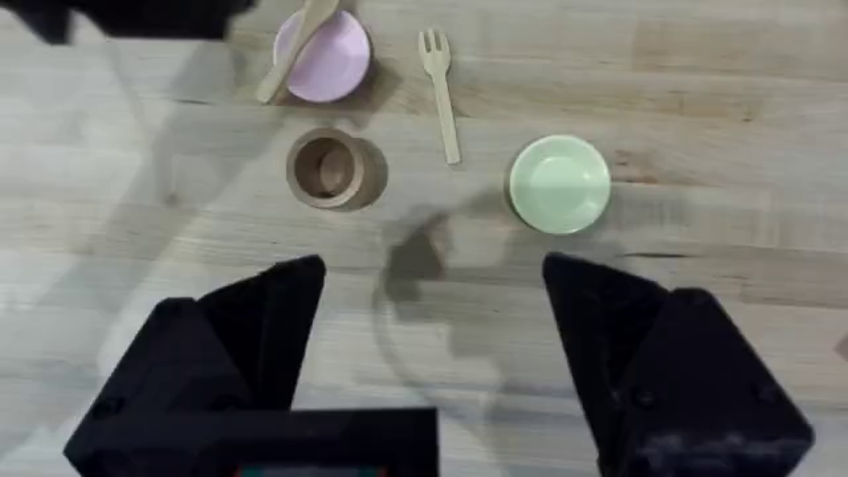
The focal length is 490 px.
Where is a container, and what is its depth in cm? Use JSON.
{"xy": [326, 167], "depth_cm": 39.0}
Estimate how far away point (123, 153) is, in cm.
41.2
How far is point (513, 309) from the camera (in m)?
0.40
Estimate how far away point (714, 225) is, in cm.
39.2
